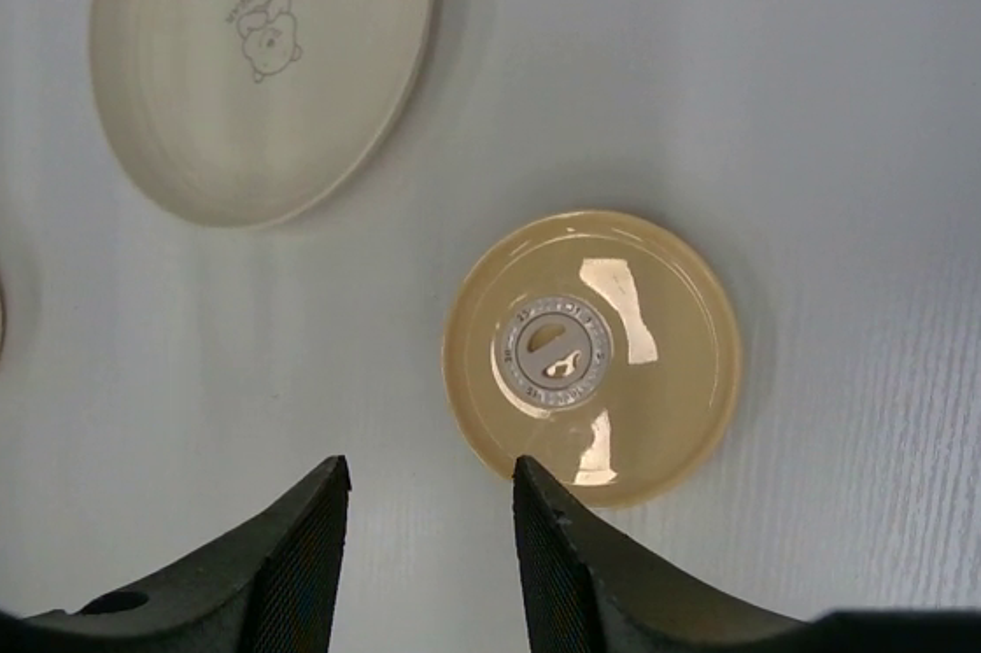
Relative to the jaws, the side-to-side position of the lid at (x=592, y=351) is 6.1 cm right.
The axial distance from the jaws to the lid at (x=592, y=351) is 9.5 cm.
